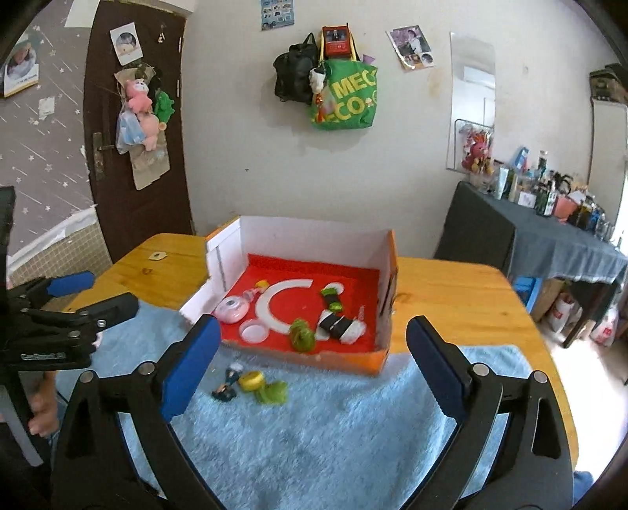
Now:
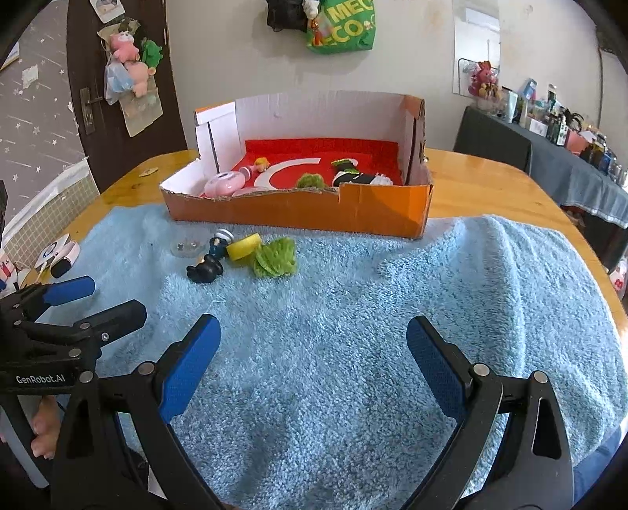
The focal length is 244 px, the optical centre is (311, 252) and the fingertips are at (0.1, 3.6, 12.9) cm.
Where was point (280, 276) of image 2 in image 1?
[276, 404]
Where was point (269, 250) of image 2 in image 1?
[269, 390]
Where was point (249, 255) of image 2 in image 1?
[255, 390]
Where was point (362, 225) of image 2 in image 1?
[336, 368]
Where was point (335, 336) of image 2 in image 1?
[309, 446]
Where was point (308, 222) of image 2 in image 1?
[297, 361]
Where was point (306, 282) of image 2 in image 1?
[293, 409]
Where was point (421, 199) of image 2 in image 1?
[379, 359]
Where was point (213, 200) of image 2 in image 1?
[225, 341]
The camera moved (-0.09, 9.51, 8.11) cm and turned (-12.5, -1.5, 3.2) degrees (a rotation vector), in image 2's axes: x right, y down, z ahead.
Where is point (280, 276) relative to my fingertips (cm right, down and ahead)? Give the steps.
Match in image 1: (276, 404)
Lens distortion: too large to triangulate
Depth ≈ 17.7 cm
Right of the camera = (x − centre x) × depth / focal length = (280 − 311) × 17.7 / 244 = -2.2 cm
Down from the camera = (y − centre y) × depth / focal length = (276 − 252) × 17.7 / 244 = 1.7 cm
From the fingertips = (right, down, depth) − fingertips = (-2.2, 1.7, 17.7) − (0.1, 3.6, 12.9) = (-2.3, -1.9, 4.8) cm
Between the fingers? no
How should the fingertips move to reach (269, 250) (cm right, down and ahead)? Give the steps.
Match in image 1: (269, 390)
Lens distortion: too large to triangulate
Depth ≈ 16.8 cm
Right of the camera = (x − centre x) × depth / focal length = (269 − 311) × 16.8 / 244 = -2.9 cm
Down from the camera = (y − centre y) × depth / focal length = (250 − 252) × 16.8 / 244 = -0.1 cm
From the fingertips = (right, down, depth) − fingertips = (-2.9, -0.1, 16.8) − (0.1, 3.6, 12.9) = (-3.0, -3.7, 3.9) cm
Between the fingers? no
